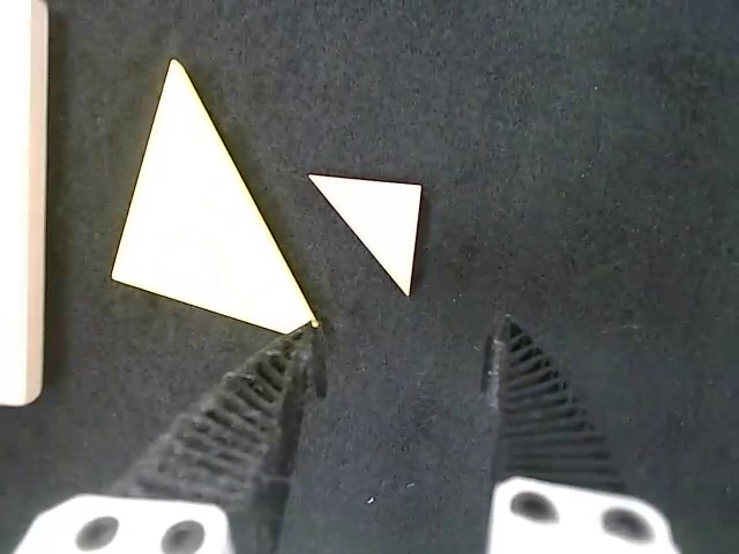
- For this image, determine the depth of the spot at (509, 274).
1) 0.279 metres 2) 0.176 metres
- 2)
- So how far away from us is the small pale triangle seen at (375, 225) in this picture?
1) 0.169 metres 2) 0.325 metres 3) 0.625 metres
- 1)
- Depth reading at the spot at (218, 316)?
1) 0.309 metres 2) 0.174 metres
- 2)
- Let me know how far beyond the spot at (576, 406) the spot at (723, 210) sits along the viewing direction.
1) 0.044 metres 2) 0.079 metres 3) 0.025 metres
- 2)
